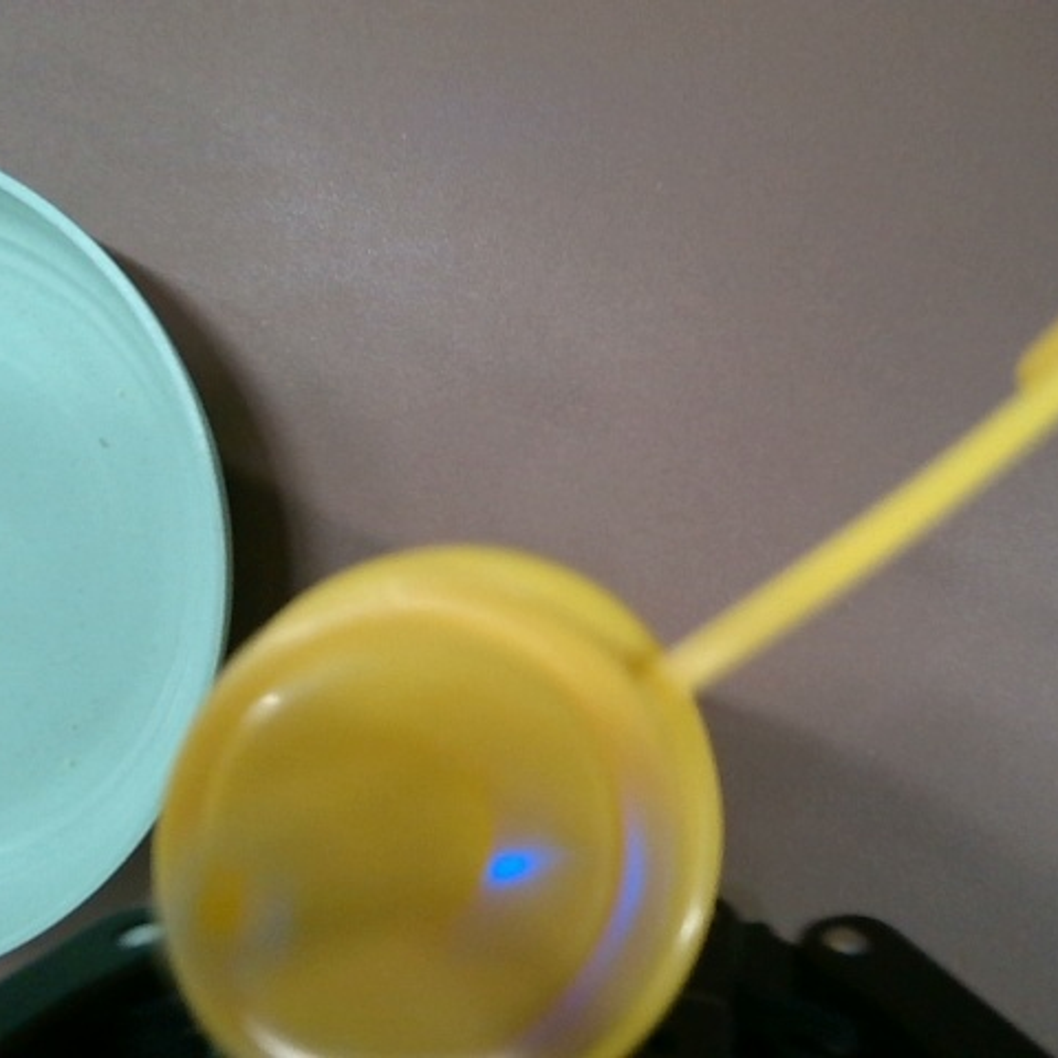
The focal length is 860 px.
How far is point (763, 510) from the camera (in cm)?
20.4
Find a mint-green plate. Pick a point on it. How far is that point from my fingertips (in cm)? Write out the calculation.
Where the fingertips would meet: pixel (525, 843), depth ≈ 16.4 cm
Mint-green plate: pixel (49, 523), depth ≈ 21.3 cm
Ahead = object depth - fingertip depth = 21.3 - 16.4 = 4.9 cm
Right of the fingertips ≈ -12.3 cm
Down from the fingertips ≈ -6.2 cm
Distance = √(ahead² + right² + down²) = √(4.9² + (-12.3)² + (-6.2)²) = 14.6 cm
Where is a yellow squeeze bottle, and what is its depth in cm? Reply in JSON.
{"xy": [439, 832], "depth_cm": 10.0}
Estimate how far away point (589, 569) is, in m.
0.207
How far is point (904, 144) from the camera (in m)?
0.200
